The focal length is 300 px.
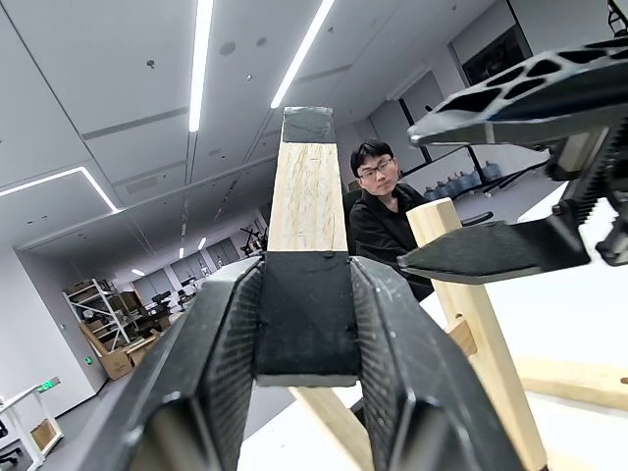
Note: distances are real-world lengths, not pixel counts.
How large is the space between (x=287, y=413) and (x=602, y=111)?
52.6cm

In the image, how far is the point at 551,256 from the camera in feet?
0.44

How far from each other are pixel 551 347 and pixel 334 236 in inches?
15.98

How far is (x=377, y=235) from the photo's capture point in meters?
1.32

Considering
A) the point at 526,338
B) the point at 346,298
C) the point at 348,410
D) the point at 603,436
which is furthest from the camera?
the point at 526,338

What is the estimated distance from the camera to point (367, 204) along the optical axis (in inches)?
55.25

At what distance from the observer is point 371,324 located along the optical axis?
67 mm

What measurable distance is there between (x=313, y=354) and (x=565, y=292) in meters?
0.54

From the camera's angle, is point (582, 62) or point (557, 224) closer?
point (582, 62)

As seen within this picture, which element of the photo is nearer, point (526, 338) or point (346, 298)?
point (346, 298)

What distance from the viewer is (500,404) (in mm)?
228

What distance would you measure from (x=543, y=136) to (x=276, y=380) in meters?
0.11

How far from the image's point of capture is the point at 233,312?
6.3 centimetres

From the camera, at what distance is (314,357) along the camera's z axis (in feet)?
0.25

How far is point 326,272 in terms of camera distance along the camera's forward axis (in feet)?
0.31

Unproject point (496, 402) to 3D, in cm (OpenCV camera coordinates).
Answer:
(14.2, 11.8, 23.2)

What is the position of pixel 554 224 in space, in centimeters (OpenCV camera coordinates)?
(12.0, -1.3, 14.8)

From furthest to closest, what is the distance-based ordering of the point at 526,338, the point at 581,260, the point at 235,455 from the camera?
the point at 526,338, the point at 581,260, the point at 235,455

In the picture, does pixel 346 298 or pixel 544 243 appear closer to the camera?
pixel 346 298

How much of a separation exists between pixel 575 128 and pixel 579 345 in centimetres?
37.3

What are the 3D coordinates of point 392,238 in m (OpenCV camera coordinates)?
(0.354, -0.052, 1.319)

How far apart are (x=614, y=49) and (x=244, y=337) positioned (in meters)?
0.15

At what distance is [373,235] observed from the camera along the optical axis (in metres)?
1.32
